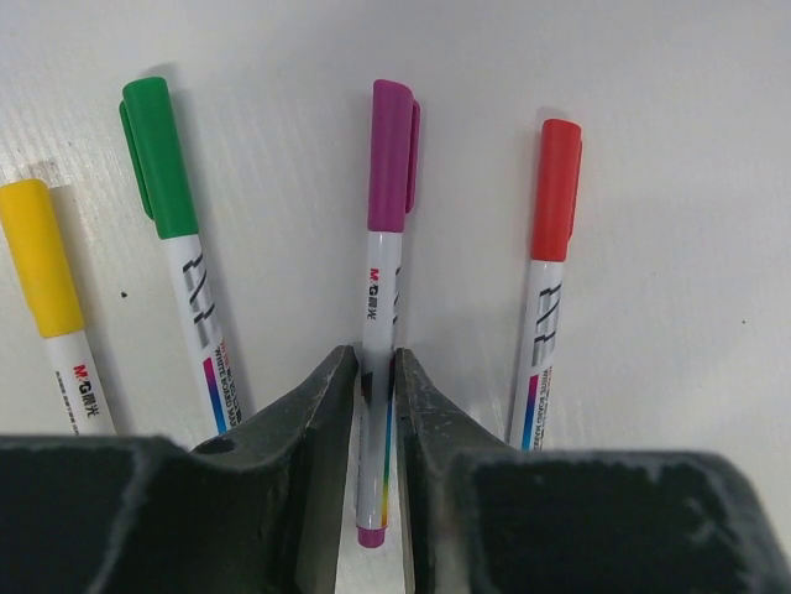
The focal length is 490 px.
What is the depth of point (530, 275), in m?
0.153
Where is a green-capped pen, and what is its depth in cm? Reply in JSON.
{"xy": [186, 279], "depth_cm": 13.7}
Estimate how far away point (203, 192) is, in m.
0.140
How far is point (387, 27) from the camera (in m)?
0.140
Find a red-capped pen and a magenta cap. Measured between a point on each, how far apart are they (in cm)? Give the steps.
Red-capped pen: pixel (545, 297), depth ≈ 15.2 cm
Magenta cap: pixel (393, 155), depth ≈ 13.7 cm
Offset in the image plane ≈ 6.2 cm
Depth offset = 15.2 - 13.7 = 1.5 cm
Straight-line distance = √(offset in the image plane² + depth offset²) = √(6.2² + 1.5²) = 6.4 cm
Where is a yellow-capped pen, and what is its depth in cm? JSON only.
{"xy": [56, 322], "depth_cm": 13.2}
